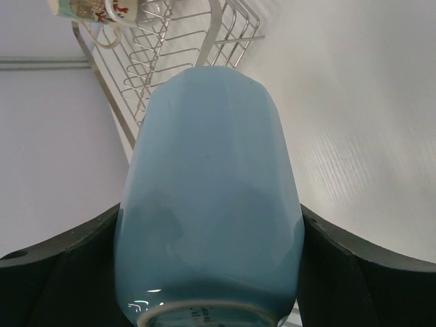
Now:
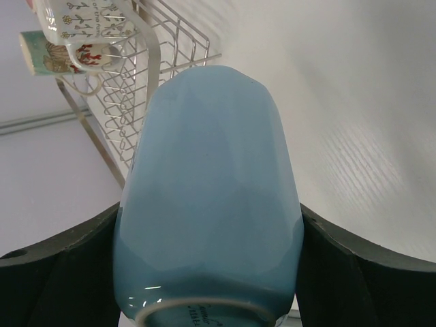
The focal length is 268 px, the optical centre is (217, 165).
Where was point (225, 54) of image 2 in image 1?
[268, 37]
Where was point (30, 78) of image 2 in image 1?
[39, 16]
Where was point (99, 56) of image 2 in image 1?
[126, 10]
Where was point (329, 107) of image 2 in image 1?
[363, 107]
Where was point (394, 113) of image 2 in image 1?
[423, 123]
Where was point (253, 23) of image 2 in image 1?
[307, 14]
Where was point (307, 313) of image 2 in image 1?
on the gripper
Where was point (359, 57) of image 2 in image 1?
[404, 68]
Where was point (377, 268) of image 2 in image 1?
on the gripper
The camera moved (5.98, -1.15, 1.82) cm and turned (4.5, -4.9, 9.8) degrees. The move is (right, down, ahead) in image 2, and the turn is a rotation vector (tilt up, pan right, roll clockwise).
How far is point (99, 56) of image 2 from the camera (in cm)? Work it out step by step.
Same point in image 1: (126, 10)
Lens distortion: small
Corrected for the turn = (126, 10) rotated by (-4.5, 4.9, -9.8) degrees = (132, 55)
Shift in x = 132 − 99 = 33 px
Pixels from centre = 132 − 217 = -85 px
Depth = (focal length × move right − pixels from centre × move ahead) ÷ shift = (268 × 5.98 − (-85) × 1.82) ÷ 33 = (1602.64 − (-154.7)) ÷ 33 = 1757.34 ÷ 33 = 53.3 cm
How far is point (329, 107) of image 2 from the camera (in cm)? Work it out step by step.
Same point in image 1: (363, 107)
Lens distortion: small
Corrected for the turn = (363, 107) rotated by (-4.5, 4.9, -9.8) degrees = (380, 100)
Shift in x = 380 − 329 = 51 px
Pixels from centre = 380 − 217 = 163 px
Depth = (focal length × move right − pixels from centre × move ahead) ÷ shift = (268 × 5.98 − 163 × 1.82) ÷ 51 = (1602.64 − 296.66) ÷ 51 = 1305.98 ÷ 51 = 25.6 cm
